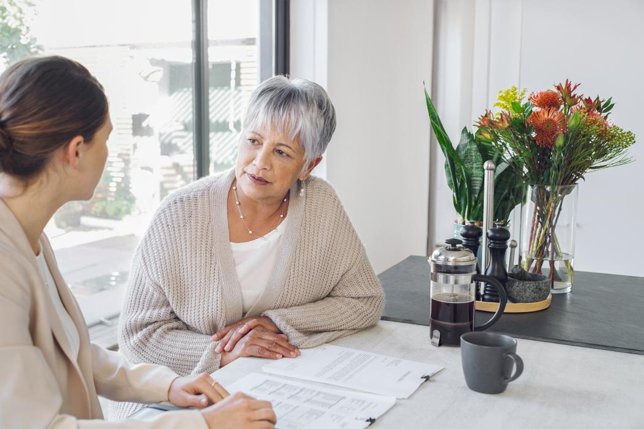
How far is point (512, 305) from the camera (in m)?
1.840
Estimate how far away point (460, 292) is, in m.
1.577
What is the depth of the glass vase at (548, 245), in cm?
195.0
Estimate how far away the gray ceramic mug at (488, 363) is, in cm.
128.0
